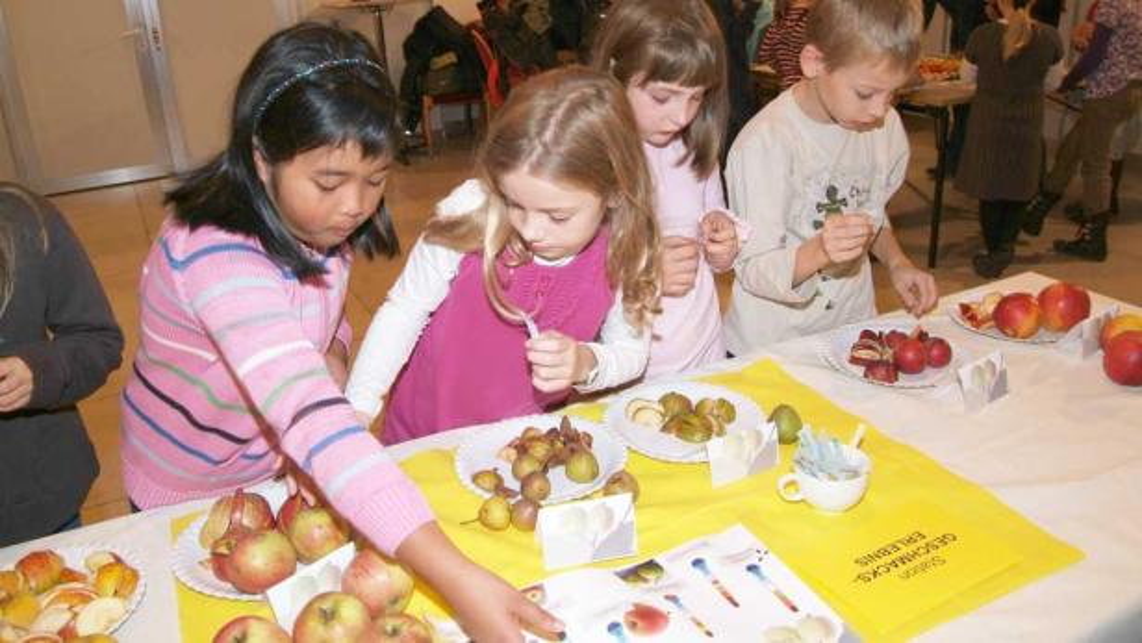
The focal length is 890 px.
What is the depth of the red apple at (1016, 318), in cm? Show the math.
Opposite edges: (992, 315), (1040, 315)
Physical size ≈ 10.1 cm
Apparent size = 1040 − 992 = 48 px
Distance from the camera = focal length × physical size ÷ apparent size = 890 × 10.1 ÷ 48 = 187.3 cm
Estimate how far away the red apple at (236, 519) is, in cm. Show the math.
Opposite edges: (199, 535), (271, 508)
Physical size ≈ 11.3 cm
Apparent size = √((271 − 199)² + (535 − 508)²) = 77 px
Distance from the camera = focal length × physical size ÷ apparent size = 890 × 11.3 ÷ 77 = 130.6 cm
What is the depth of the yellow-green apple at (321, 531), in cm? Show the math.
Opposite edges: (294, 548), (339, 523)
Physical size ≈ 7.2 cm
Apparent size = √((339 − 294)² + (548 − 523)²) = 51 px
Distance from the camera = focal length × physical size ÷ apparent size = 890 × 7.2 ÷ 51 = 125.6 cm
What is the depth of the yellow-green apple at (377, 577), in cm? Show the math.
Opposite edges: (347, 566), (408, 604)
Physical size ≈ 9.3 cm
Apparent size = √((408 − 347)² + (604 − 566)²) = 72 px
Distance from the camera = focal length × physical size ÷ apparent size = 890 × 9.3 ÷ 72 = 115.0 cm
